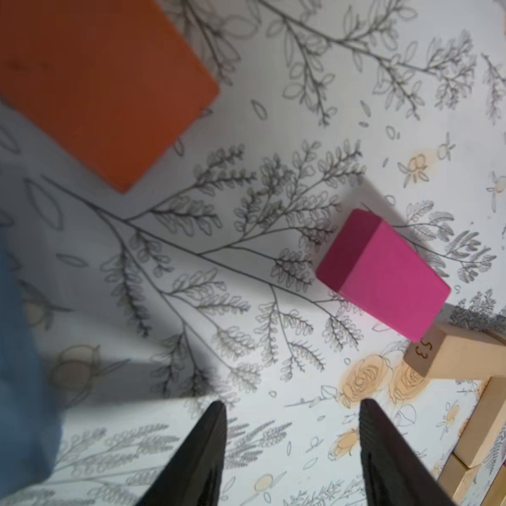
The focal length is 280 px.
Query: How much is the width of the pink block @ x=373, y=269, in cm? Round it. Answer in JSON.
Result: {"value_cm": 3}
